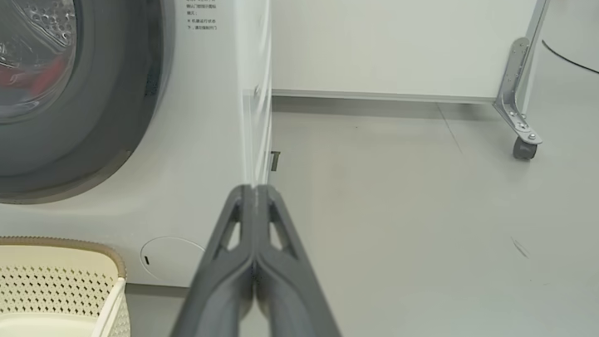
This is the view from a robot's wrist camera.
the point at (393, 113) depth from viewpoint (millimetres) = 1186
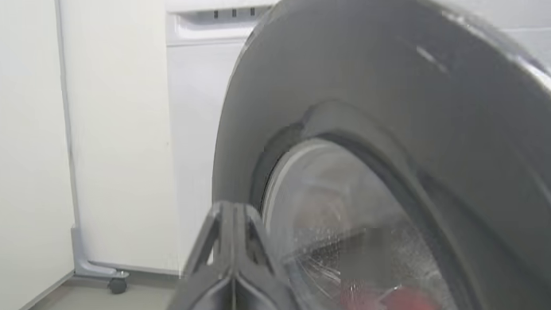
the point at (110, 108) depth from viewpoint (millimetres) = 1197
